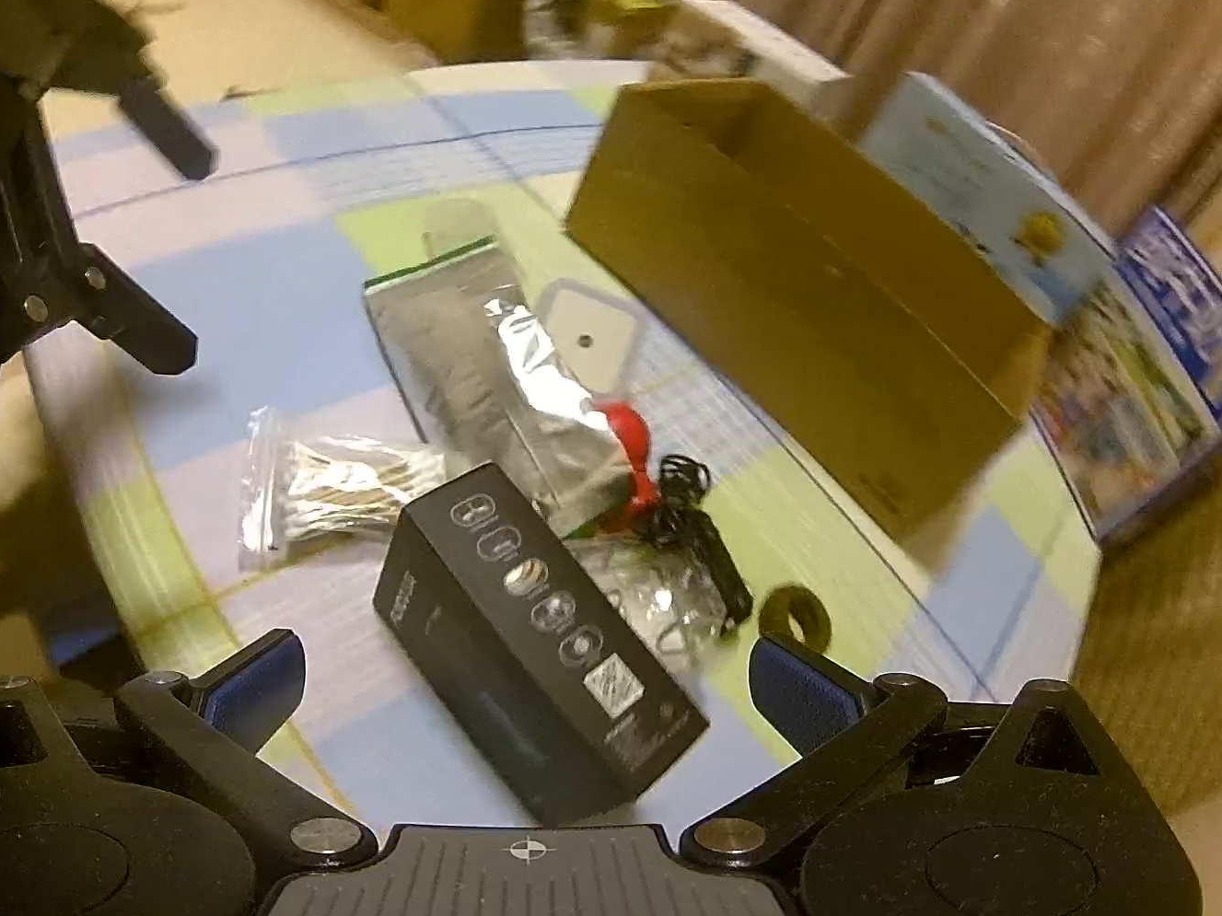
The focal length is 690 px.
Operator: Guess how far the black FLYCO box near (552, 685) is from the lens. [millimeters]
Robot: around 205 millimeters
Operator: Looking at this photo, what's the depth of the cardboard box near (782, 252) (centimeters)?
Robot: around 38.6 centimeters
